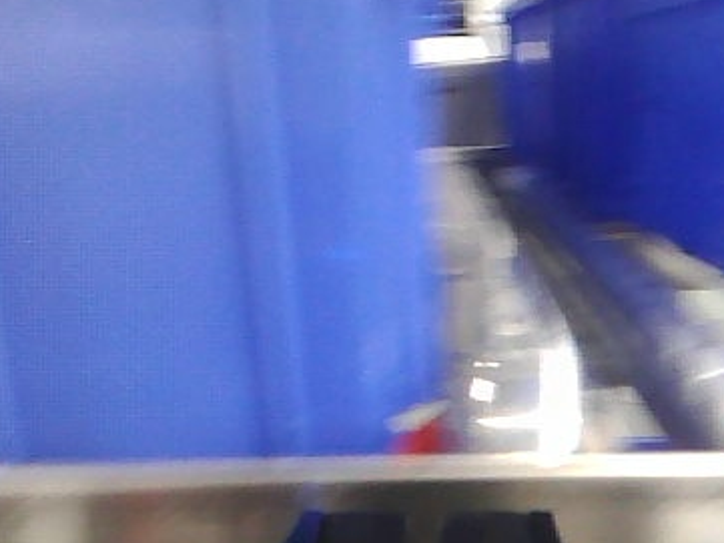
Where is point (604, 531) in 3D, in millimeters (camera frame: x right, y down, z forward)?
(56, 60, 219)

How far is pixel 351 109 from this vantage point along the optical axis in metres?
0.219

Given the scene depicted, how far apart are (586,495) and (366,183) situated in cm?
8.8

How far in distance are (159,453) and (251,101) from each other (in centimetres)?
8.8

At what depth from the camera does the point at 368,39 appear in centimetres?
21.8

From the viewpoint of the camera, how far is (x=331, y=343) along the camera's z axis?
0.232 meters

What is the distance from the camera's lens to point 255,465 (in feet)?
0.740

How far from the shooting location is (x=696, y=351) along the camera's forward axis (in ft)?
1.093

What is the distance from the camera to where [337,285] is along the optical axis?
0.748ft

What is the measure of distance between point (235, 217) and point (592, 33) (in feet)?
1.568

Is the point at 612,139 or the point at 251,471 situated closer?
the point at 251,471

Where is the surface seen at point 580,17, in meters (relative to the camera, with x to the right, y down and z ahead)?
(0.148, -0.172, 0.652)

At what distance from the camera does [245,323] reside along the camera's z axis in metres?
0.228

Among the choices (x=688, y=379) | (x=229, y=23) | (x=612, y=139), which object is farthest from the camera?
(x=612, y=139)

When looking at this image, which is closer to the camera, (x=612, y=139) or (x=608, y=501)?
(x=608, y=501)

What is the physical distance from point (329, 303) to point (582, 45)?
1.604 feet

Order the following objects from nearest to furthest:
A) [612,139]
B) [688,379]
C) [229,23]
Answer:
[229,23]
[688,379]
[612,139]

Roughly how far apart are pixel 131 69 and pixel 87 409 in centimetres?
8.1

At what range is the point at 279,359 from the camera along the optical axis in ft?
0.756

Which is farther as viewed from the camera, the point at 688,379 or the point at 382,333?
the point at 688,379

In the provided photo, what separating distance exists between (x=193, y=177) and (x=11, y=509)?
86 millimetres

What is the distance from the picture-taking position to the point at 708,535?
0.712 feet

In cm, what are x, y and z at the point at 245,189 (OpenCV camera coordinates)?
(-2.6, -1.8, 21.9)
